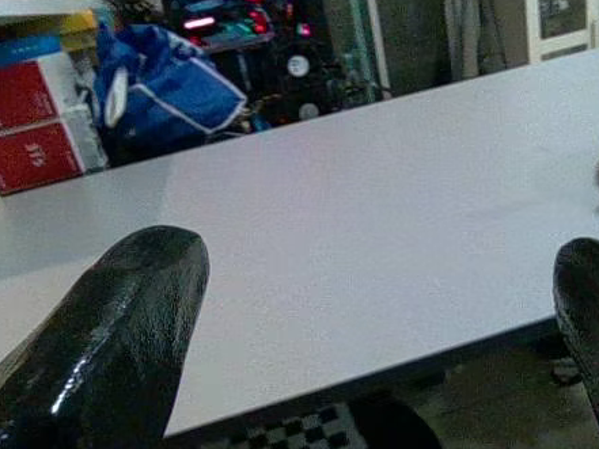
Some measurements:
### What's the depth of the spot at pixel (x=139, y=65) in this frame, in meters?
1.014

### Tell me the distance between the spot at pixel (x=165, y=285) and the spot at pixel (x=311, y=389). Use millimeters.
266

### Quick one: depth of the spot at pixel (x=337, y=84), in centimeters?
118.1

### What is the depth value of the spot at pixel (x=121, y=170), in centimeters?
91.2

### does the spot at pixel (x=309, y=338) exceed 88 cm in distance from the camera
Nope

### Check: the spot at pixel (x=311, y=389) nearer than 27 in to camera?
Yep

